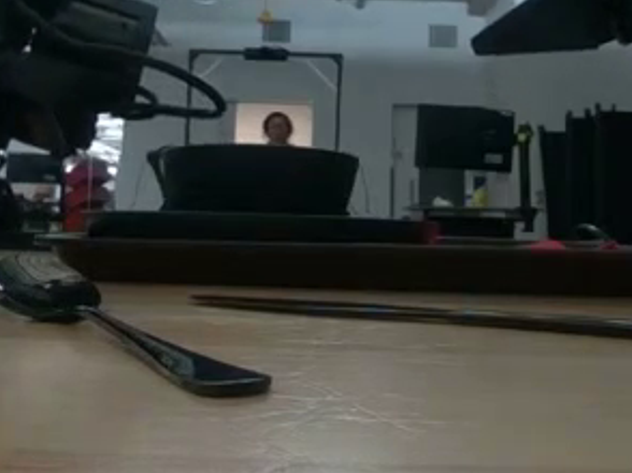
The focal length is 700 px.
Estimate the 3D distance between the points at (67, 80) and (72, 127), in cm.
2.7
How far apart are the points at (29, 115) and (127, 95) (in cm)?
8.6
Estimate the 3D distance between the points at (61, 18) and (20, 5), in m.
0.028
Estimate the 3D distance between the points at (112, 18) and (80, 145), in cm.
9.3
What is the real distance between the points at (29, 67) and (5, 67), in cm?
1.2
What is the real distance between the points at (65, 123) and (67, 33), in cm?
8.2
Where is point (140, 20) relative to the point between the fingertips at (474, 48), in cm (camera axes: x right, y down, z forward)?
-21.9, -2.3, 2.9
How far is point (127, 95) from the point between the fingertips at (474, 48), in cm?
22.9
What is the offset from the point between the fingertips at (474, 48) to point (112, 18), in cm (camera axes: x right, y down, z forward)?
-23.3, -2.2, 1.4
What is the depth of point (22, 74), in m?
0.386
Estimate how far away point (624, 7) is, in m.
0.333
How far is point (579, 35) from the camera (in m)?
0.403
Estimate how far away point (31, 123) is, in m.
0.398
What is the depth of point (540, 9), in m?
0.415
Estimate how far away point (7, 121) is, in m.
0.406
